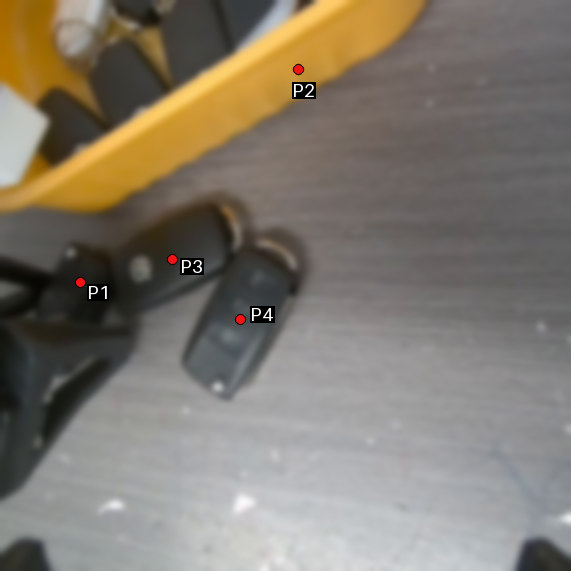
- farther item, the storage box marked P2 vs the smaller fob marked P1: The smaller fob
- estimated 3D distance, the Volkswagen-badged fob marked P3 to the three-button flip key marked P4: 0.044 m
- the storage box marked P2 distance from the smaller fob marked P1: 0.142 m
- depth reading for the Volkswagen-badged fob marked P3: 0.228 m
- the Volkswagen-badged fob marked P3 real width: 0.035 m
